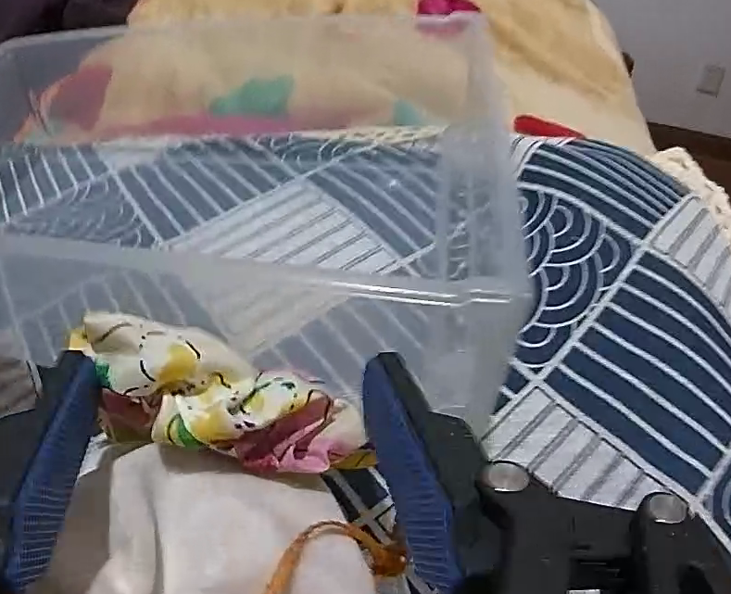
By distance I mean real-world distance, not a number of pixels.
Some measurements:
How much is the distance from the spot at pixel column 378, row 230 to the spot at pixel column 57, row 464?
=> I get 18.0 cm.
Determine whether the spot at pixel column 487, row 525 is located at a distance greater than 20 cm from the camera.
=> no
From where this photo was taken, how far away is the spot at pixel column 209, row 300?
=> Its depth is about 14.0 cm.
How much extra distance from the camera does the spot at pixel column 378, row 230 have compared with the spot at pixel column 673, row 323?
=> About 5.1 cm further away.
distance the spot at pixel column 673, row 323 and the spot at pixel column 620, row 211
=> 5.8 cm
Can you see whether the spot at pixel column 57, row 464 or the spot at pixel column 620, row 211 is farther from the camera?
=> It would be the spot at pixel column 620, row 211.
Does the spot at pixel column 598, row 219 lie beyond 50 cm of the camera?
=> no
